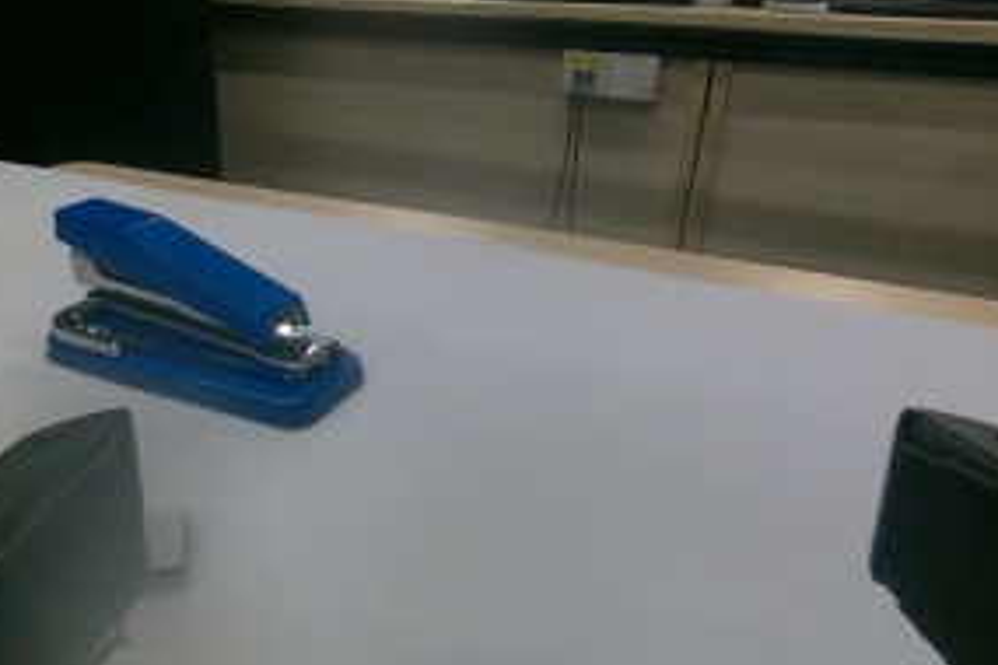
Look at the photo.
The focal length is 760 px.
Operator: I'm about to grab the blue stapler. How wide is it, in centimeters? Digits only.
Robot: 5.6
Operator: Depth of the blue stapler from the viewer, in centimeters? Digits only.
Robot: 29.6
